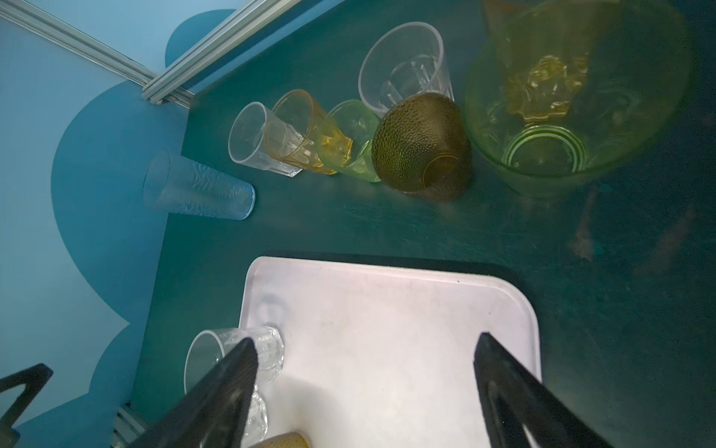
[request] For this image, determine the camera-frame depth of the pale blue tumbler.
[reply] The estimated depth of the pale blue tumbler from the camera is 0.351 metres.
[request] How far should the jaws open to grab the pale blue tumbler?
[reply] For the pale blue tumbler, the width is 0.072 metres.
